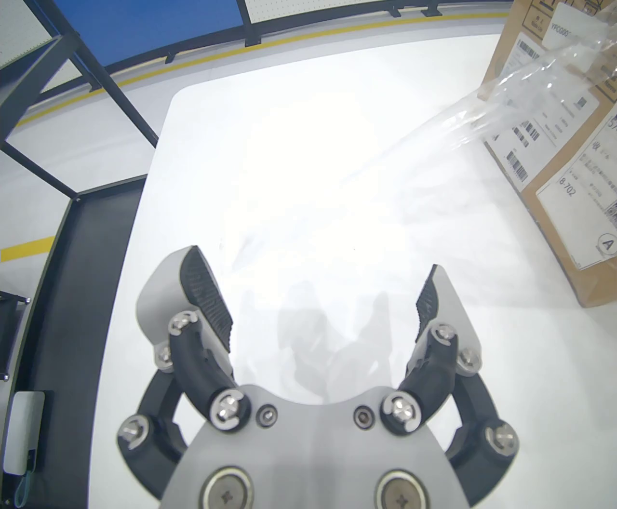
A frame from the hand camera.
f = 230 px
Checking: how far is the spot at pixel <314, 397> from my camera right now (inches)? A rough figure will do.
roughly 7in
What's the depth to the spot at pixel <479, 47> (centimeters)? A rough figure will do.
roughly 33cm
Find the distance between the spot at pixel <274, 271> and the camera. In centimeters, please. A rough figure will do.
roughly 22cm
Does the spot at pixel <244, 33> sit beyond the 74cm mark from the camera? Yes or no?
yes
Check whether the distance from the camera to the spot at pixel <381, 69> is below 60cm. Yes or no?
yes
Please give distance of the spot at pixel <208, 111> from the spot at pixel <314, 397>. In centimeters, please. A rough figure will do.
roughly 40cm
